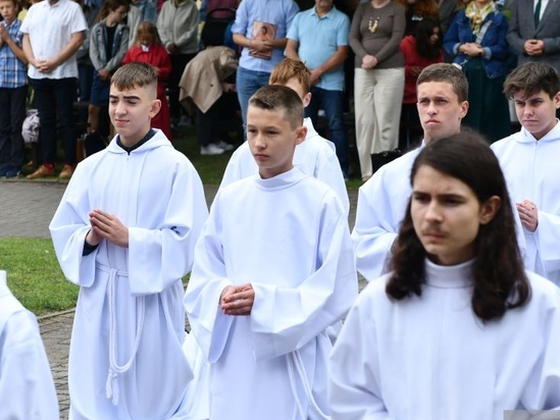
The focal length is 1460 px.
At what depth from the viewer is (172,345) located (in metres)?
8.26

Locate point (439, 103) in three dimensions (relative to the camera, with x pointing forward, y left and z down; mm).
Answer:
(7411, -804, -539)

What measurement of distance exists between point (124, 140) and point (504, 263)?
4387mm

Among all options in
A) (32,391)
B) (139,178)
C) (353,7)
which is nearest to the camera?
(32,391)

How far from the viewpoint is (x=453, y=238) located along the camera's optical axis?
4.12 metres

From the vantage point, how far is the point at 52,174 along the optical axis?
1795cm

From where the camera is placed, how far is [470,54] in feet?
52.3

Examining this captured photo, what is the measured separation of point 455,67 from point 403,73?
8.49 metres

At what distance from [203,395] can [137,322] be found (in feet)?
1.91

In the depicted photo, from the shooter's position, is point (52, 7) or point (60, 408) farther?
point (52, 7)

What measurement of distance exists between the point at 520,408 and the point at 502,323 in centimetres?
27

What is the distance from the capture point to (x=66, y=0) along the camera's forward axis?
1727 cm

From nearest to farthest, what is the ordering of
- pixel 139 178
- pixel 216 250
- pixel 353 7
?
pixel 216 250 < pixel 139 178 < pixel 353 7

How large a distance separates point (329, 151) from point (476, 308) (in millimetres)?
4360

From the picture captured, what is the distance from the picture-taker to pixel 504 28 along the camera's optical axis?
52.7ft

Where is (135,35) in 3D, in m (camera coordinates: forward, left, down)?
(18.30, 1.82, -2.20)

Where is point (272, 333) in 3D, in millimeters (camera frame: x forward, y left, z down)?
(6586, 32, 557)

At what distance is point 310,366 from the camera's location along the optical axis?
684 cm

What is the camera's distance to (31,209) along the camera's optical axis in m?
15.6

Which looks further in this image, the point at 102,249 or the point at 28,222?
the point at 28,222

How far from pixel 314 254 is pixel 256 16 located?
10.5 meters

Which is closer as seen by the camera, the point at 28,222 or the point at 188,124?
the point at 28,222

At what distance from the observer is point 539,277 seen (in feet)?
14.1
